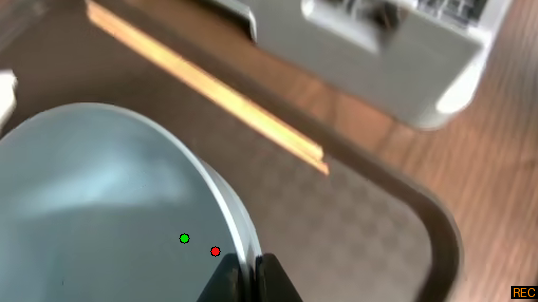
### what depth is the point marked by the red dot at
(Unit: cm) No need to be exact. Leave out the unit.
13

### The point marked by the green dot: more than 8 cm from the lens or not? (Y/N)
Y.

